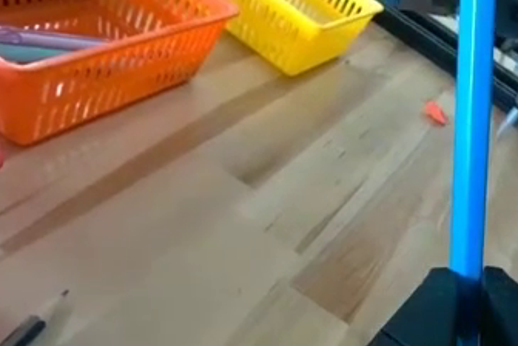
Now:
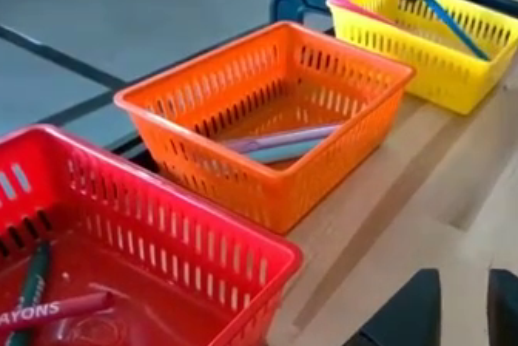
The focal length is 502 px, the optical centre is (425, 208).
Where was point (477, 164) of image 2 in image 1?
[291, 127]
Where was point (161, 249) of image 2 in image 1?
out of view
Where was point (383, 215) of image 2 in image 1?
[164, 153]
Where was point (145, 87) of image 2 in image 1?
out of view
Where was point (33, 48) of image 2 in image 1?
out of view
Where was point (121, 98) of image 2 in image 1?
out of view
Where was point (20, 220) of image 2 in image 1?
out of view
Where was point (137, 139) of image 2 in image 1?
out of view
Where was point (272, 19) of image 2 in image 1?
out of view
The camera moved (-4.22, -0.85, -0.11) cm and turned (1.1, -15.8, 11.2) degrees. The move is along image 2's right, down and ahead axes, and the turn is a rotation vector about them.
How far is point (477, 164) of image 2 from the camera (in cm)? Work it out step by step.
Same point in image 1: (291, 127)
Lens distortion: small
Without the rotation = (291, 127) rotated by (-1.1, 15.8, -11.2) degrees = (420, 153)
Parallax in x = 420 - 477 = -57 px
Pixels from centre = 420 - 425 = -5 px
Depth = (focal length * move right - pixels from centre * move ahead) / parallax = (502 * (-4.22) - (-5) * (-0.11)) / (-57) = (-2118.44 - 0.55) / (-57) = -2118.99 / (-57) = 37.2 cm
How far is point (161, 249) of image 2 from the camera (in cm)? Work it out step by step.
Same point in image 1: out of view, so can't triangulate
Estimated depth: about 23.7 cm
